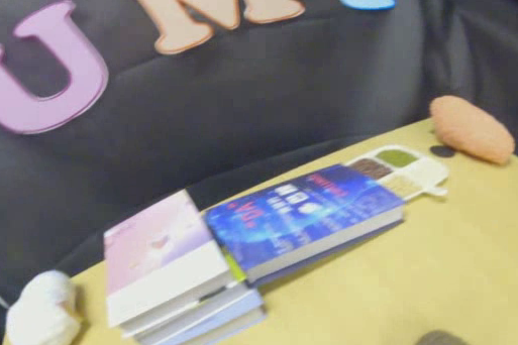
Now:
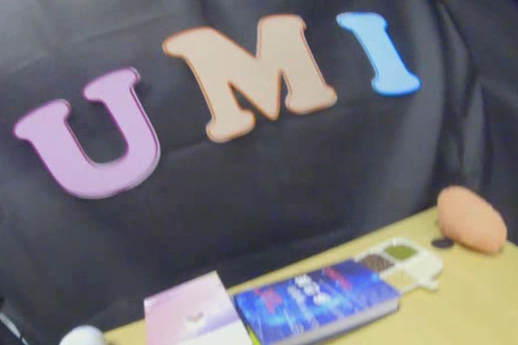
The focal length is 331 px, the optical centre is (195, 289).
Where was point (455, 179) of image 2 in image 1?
[446, 92]
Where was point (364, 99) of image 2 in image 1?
[334, 12]
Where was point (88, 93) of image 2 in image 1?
[20, 30]
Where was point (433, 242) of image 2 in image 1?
[433, 150]
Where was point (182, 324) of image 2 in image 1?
[145, 252]
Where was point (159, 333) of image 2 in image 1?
[120, 267]
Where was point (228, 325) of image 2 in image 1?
[199, 247]
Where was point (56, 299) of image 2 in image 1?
[19, 246]
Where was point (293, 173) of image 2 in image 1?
[262, 82]
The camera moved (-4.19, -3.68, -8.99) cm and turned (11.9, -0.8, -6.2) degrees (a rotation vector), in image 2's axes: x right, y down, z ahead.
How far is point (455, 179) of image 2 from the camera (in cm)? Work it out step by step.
In image 1: (446, 92)
Lens distortion: too large to triangulate
Estimated depth ≈ 77.0 cm
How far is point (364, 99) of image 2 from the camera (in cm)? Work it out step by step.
In image 1: (334, 12)
Lens distortion: too large to triangulate
Estimated depth ≈ 65.3 cm
